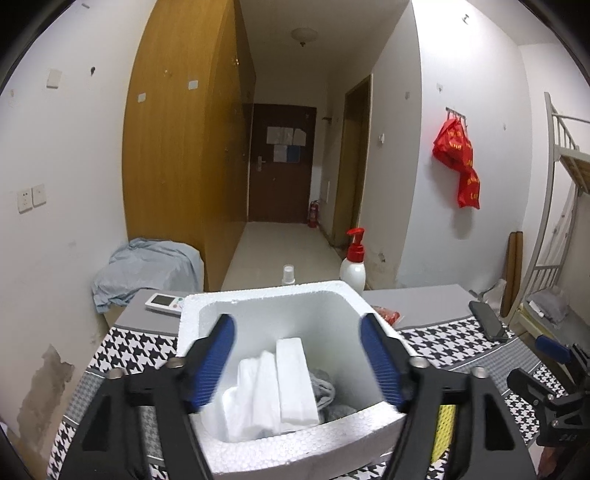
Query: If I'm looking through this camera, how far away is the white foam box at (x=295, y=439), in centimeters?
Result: The white foam box at (x=295, y=439) appears at a camera distance of 9.1 centimeters.
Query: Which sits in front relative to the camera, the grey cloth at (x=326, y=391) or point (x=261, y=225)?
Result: Between the grey cloth at (x=326, y=391) and point (x=261, y=225), the lens is nearest to the grey cloth at (x=326, y=391).
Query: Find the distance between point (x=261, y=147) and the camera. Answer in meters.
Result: Point (x=261, y=147) sits 3.387 meters from the camera.
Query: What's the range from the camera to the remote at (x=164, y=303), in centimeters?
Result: Looking through the camera, the remote at (x=164, y=303) is about 41.4 centimeters away.
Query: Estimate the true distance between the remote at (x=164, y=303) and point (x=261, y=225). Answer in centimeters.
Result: Point (x=261, y=225) lies at a distance from the remote at (x=164, y=303) of about 340.3 centimeters.
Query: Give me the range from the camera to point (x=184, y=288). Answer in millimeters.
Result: In this image, the depth of point (x=184, y=288) is roughly 1135 millimeters.
